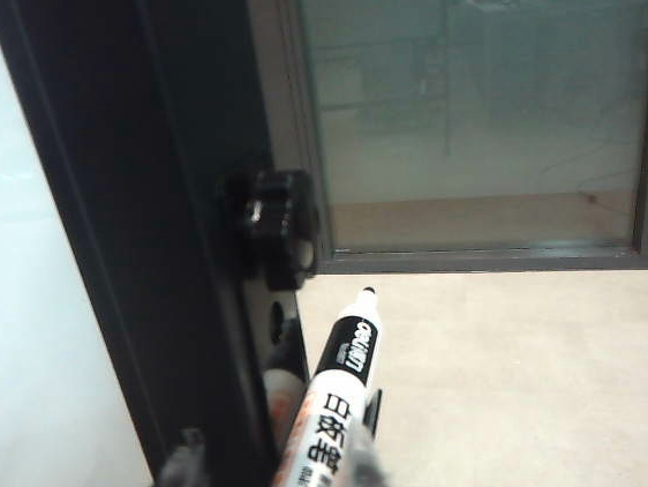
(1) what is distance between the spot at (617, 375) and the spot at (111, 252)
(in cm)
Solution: 143.8 cm
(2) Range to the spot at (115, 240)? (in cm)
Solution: 8.4 cm
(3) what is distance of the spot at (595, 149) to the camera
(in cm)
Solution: 161.5 cm
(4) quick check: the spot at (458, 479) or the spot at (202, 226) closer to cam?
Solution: the spot at (202, 226)
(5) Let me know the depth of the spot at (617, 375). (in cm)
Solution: 127.4 cm
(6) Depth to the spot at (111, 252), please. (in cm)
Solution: 8.6 cm
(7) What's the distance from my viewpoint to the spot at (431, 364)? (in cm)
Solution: 138.9 cm
